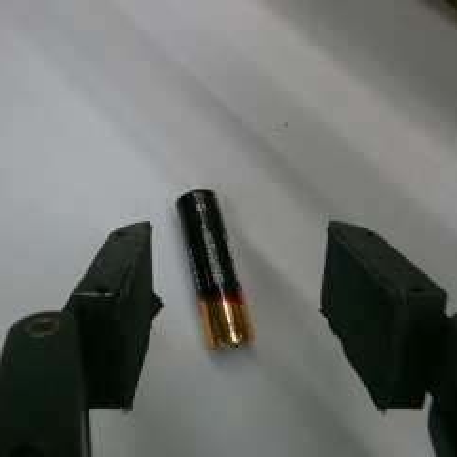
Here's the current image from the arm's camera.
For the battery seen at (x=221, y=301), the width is 1.3 centimetres.
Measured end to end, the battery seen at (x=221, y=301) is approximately 4.9 centimetres.
